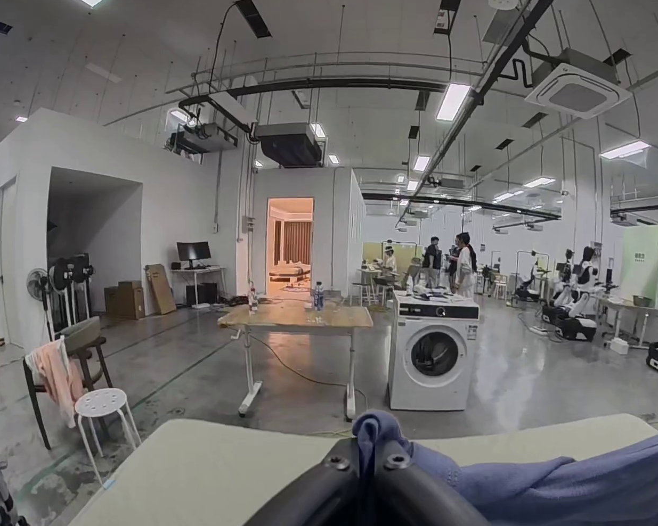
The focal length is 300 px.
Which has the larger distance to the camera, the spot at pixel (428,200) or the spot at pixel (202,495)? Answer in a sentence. Between the spot at pixel (428,200) and the spot at pixel (202,495), the object deeper in the scene is the spot at pixel (428,200).
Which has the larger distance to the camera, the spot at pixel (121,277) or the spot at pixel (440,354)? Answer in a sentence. Between the spot at pixel (121,277) and the spot at pixel (440,354), the object deeper in the scene is the spot at pixel (121,277).
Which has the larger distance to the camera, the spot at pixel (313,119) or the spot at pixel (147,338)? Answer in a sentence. Between the spot at pixel (313,119) and the spot at pixel (147,338), the object deeper in the scene is the spot at pixel (313,119).
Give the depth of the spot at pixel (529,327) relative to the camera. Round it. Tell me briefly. The depth of the spot at pixel (529,327) is 15 ft.
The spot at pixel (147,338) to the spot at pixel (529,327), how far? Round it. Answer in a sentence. The spot at pixel (529,327) lies at a distance from the spot at pixel (147,338) of about 20 ft.
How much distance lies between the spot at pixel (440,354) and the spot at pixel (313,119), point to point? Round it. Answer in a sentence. Taking depth into account, the spot at pixel (440,354) and the spot at pixel (313,119) are 26 ft apart.
